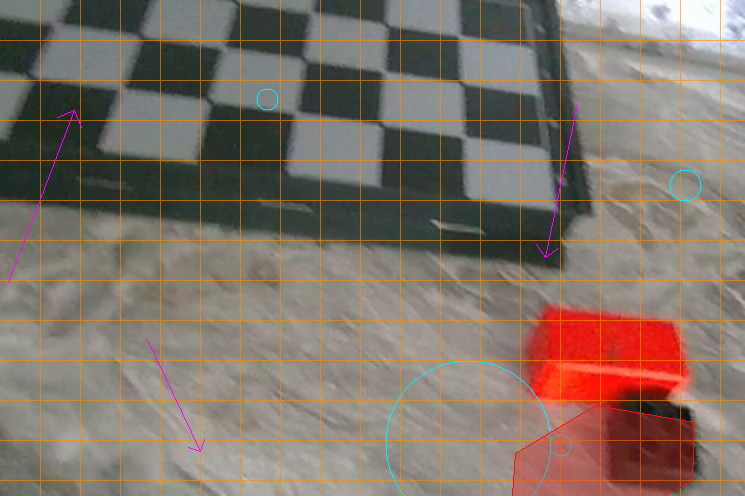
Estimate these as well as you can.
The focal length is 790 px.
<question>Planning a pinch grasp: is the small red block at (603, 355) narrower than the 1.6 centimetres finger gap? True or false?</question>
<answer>False.</answer>
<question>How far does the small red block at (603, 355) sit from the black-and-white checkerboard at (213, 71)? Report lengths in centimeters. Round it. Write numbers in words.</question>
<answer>Twenty-two centimetres.</answer>
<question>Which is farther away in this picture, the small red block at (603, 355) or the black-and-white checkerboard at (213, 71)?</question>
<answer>The black-and-white checkerboard.</answer>
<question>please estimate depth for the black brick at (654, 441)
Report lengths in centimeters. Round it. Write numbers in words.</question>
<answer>Thirty-one centimetres.</answer>
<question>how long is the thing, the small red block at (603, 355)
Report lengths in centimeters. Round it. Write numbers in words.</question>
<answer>Six centimetres.</answer>
